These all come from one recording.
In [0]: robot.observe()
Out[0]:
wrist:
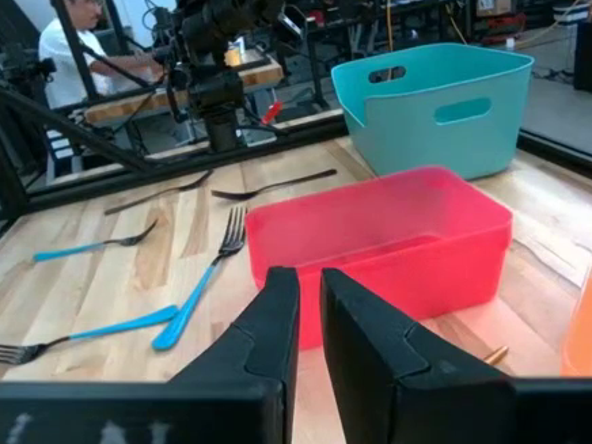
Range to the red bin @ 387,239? Approximately 42.7 centimetres
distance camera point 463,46 Approximately 63.7 centimetres
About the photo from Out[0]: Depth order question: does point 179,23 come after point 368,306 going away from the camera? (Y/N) Y
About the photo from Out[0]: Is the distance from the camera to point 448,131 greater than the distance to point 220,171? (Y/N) N
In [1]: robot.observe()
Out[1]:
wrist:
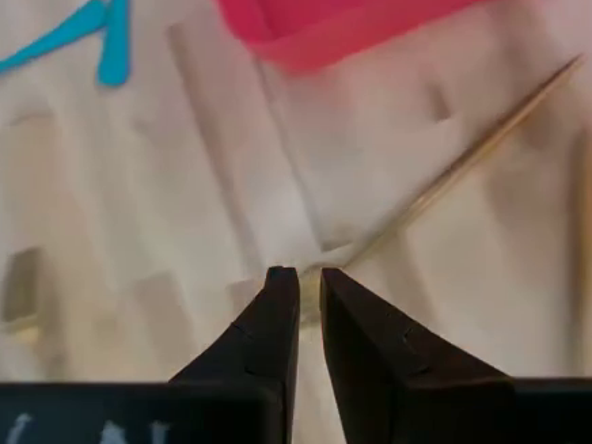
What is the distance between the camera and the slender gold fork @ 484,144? Approximately 22.6 centimetres
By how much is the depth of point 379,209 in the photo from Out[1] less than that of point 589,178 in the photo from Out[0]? 23.3 centimetres
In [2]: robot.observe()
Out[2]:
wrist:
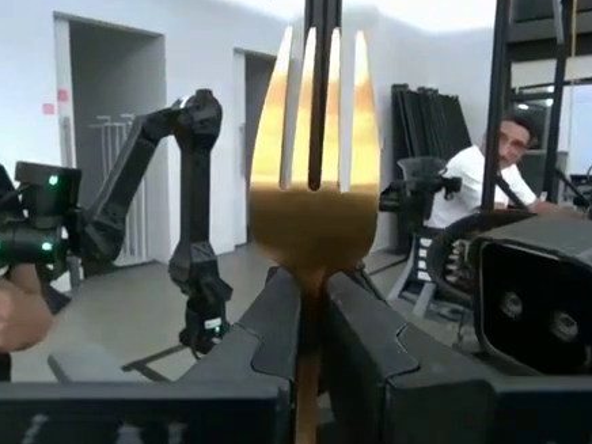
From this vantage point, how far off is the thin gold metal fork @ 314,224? Approximately 9.3 centimetres
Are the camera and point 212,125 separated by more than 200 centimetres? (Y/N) N
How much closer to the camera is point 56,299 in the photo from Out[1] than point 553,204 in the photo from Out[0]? 16.8 centimetres
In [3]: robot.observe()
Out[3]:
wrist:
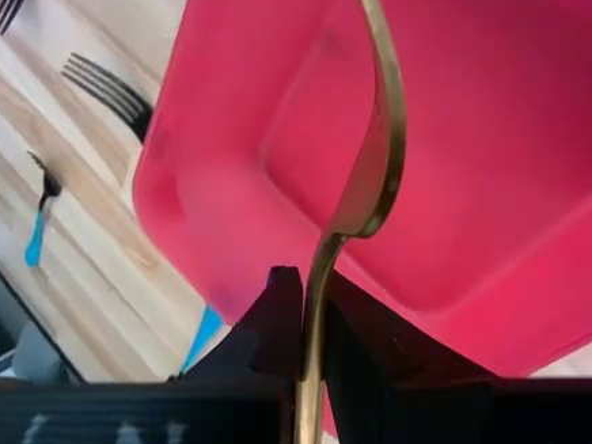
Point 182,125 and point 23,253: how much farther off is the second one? Approximately 28.6 centimetres
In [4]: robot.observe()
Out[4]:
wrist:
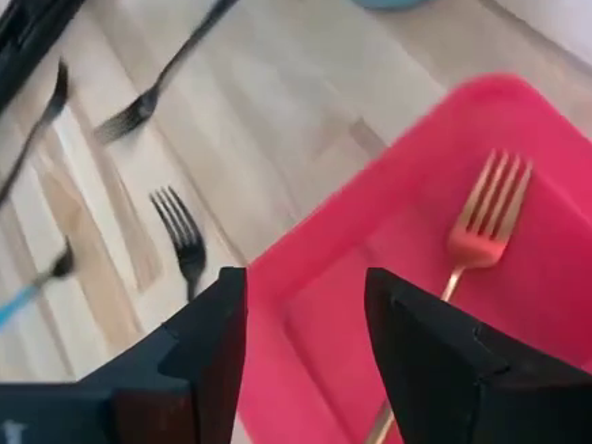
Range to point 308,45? Approximately 29.5 centimetres
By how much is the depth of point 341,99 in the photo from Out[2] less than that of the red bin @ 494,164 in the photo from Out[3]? 5.5 centimetres
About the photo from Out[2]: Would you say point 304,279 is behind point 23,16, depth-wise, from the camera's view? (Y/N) N
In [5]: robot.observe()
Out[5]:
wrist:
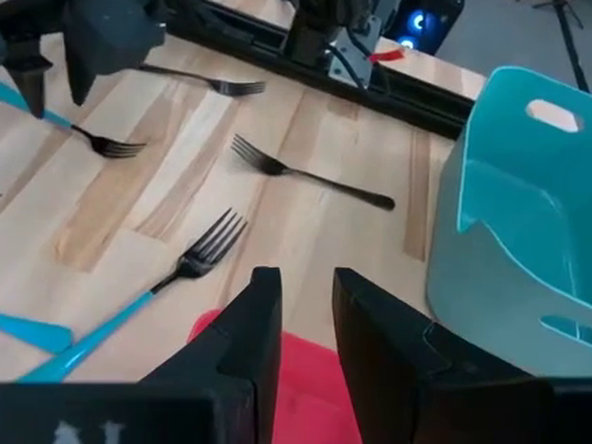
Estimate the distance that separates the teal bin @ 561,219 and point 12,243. Approximately 55.0 centimetres
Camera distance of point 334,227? Approximately 42.0 centimetres
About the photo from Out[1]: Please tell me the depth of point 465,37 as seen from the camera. Approximately 22.8 centimetres
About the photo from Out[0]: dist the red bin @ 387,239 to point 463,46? Approximately 37.2 centimetres
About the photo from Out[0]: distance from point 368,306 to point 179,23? Approximately 64.4 centimetres
